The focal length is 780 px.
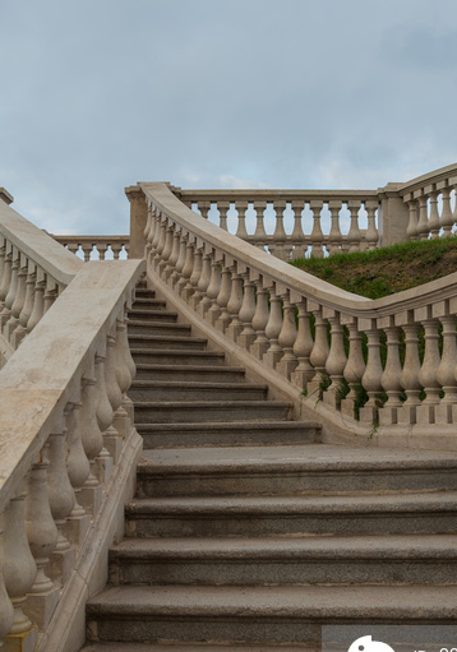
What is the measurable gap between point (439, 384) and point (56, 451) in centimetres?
276

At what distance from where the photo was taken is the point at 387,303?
518 centimetres

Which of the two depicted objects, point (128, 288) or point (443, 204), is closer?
point (128, 288)

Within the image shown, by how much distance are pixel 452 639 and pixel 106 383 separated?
80.5 inches

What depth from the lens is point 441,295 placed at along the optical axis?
4.74 meters

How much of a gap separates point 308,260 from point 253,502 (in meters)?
5.90

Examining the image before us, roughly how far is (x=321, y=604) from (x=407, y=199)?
8.00 m

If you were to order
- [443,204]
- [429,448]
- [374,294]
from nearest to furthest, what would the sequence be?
[429,448]
[374,294]
[443,204]

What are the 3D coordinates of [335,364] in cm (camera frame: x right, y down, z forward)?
(81, 29, 587)

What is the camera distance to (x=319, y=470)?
4.25 metres

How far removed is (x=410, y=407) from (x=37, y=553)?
3033 mm

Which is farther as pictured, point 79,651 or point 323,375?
point 323,375

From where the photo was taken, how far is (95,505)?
11.7 ft

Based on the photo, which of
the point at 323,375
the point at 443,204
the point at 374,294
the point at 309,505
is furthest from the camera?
the point at 443,204

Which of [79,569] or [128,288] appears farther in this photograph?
[128,288]

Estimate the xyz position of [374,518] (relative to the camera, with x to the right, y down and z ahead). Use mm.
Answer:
(729, 962, 3856)

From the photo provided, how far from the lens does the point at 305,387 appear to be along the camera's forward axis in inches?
246

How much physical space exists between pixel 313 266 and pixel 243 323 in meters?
2.38

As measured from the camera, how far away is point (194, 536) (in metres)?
3.91

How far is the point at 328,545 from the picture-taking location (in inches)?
142

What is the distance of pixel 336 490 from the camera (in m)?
4.24

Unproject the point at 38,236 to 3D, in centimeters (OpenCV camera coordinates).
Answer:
(-148, -70, 615)

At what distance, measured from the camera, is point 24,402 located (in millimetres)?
2996
